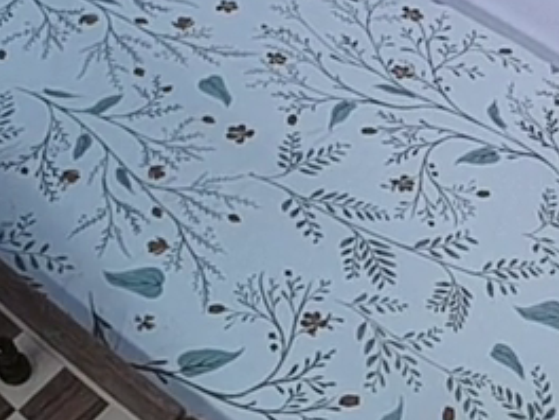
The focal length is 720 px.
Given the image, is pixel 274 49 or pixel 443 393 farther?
pixel 274 49

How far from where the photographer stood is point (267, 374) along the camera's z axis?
0.350 m

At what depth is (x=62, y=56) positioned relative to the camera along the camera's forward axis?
1.640 ft

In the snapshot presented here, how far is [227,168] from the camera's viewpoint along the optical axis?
0.437 m

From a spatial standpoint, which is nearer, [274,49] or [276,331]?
[276,331]

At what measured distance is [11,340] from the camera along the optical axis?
323 millimetres

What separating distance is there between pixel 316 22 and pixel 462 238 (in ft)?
0.706

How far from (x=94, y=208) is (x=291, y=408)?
0.543 ft

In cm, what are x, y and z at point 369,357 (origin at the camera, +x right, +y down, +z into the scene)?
(4.6, 7.4, 36.0)

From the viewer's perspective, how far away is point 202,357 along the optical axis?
355 millimetres

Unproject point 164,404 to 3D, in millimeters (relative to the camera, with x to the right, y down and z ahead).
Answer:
(-50, 86, 310)

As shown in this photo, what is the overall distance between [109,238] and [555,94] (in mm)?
332

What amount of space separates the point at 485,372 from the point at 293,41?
28.0 centimetres

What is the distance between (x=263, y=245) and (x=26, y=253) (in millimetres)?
133

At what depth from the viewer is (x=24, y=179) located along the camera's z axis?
0.422 meters

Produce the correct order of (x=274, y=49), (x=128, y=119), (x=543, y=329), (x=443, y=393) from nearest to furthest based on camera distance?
(x=443, y=393)
(x=543, y=329)
(x=128, y=119)
(x=274, y=49)

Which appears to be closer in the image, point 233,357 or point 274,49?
point 233,357

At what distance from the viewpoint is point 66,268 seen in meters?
0.382

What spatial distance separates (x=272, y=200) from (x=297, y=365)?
10.7 centimetres

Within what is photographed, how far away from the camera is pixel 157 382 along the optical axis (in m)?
0.343

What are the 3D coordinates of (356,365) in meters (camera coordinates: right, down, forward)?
(0.040, 0.077, 0.356)

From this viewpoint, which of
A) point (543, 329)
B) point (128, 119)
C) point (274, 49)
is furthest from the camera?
point (274, 49)

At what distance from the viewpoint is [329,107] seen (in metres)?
0.478
